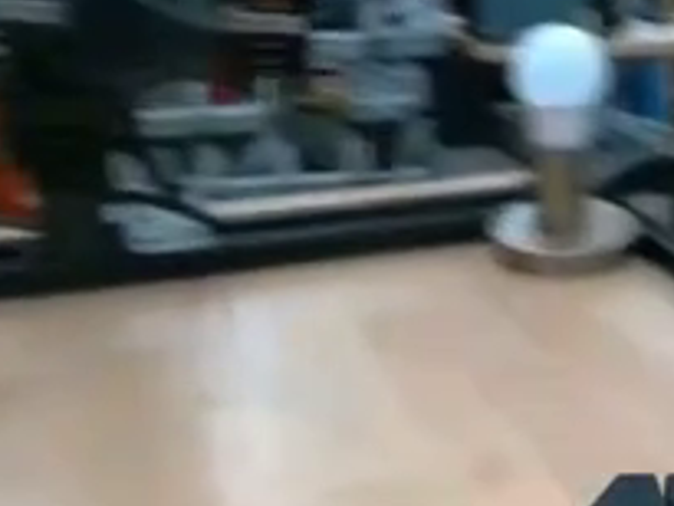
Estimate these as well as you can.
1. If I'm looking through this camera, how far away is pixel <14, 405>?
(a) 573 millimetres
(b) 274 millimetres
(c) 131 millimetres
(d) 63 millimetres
(a)
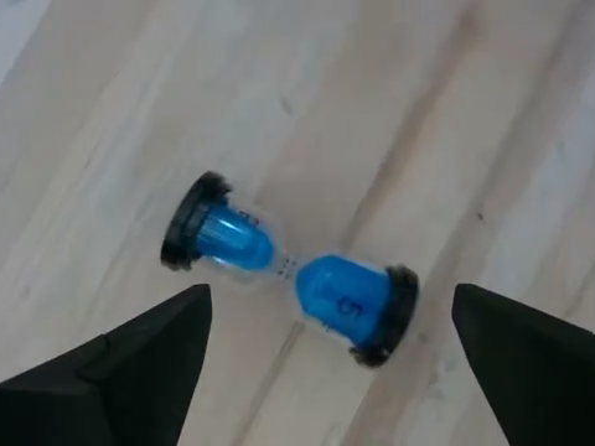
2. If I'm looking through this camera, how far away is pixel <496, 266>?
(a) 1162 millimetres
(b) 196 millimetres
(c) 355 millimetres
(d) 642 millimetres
(b)
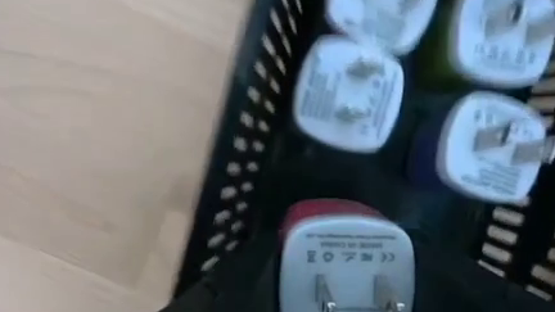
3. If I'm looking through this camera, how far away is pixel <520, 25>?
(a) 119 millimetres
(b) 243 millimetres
(a)
